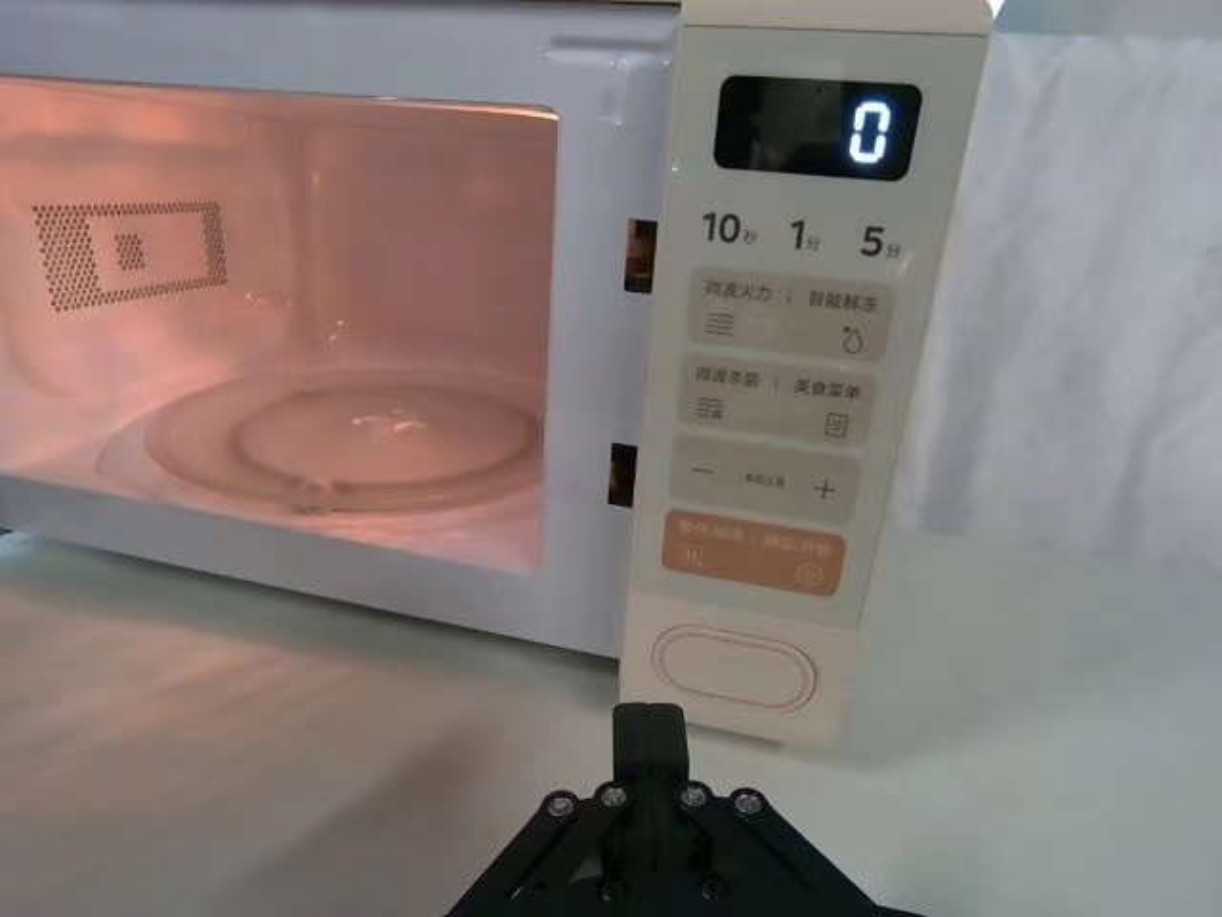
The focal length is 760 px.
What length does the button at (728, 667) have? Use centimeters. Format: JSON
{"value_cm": 5.7}
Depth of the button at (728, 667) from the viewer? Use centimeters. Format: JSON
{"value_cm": 26.3}
